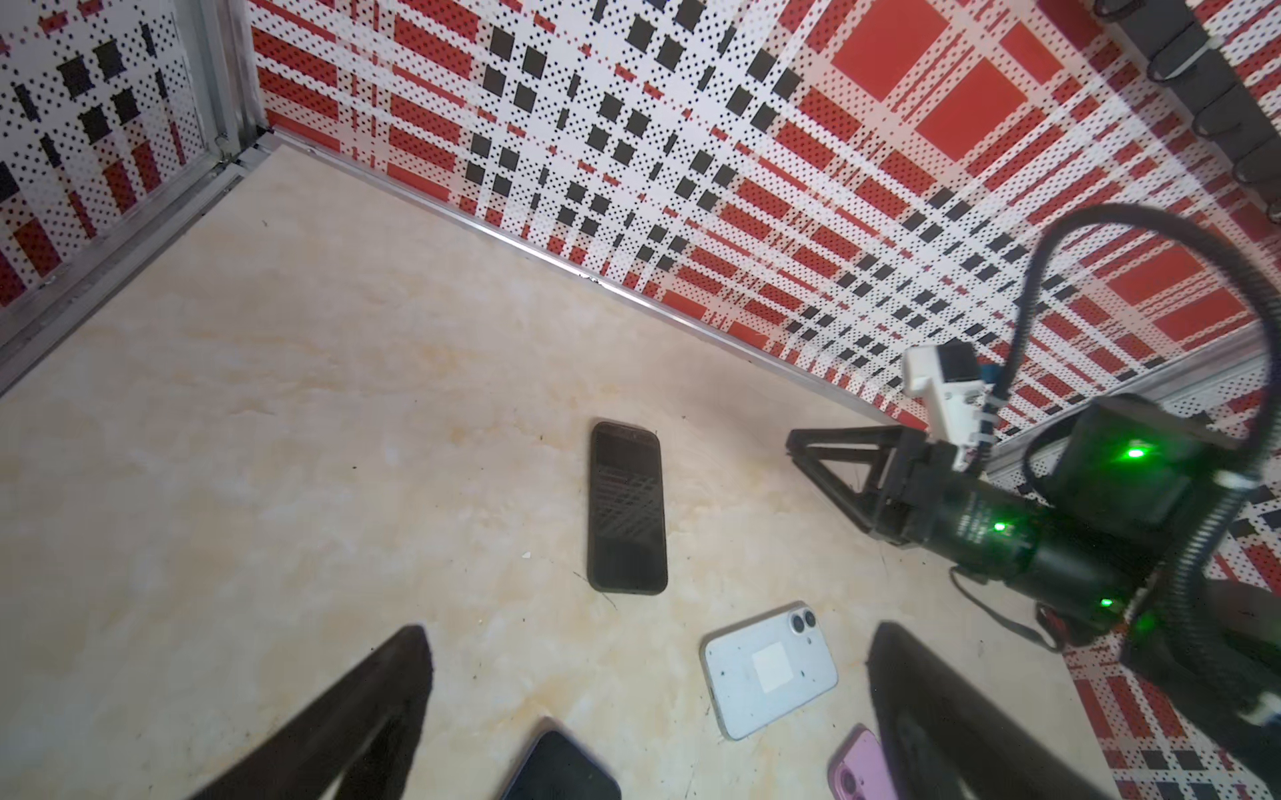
> If the image were mirrored left-to-right, which side would the black phone at x=624, y=498 be on relative to the pink phone at x=861, y=773, left or right? Return JSON.
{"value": "right"}
> Would pulling the black phone at x=624, y=498 toward the pink phone at x=861, y=773 mean dragging it to the left in the image? Return JSON.
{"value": "no"}
> Suppose the picture is mirrored top-to-bottom. Is the white phone at x=767, y=662 then to the right or left of the dark phone at x=558, y=773? Return JSON.
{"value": "right"}
